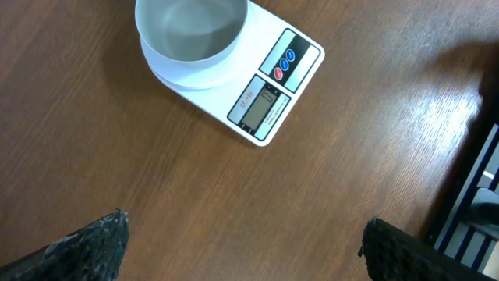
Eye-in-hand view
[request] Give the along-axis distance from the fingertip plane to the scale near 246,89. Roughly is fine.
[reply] approximately 10 in
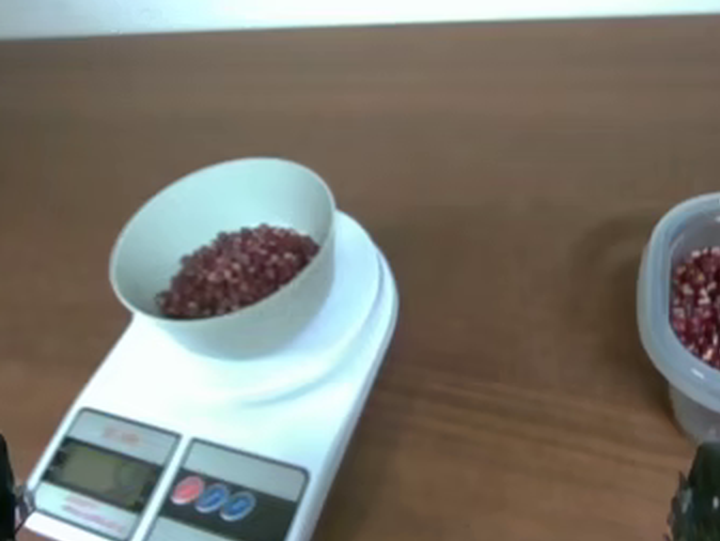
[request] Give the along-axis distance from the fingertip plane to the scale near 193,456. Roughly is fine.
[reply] approximately 7 in
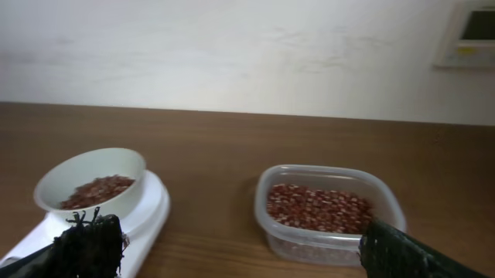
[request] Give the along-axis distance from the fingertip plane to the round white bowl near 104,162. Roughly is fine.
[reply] approximately 9 in
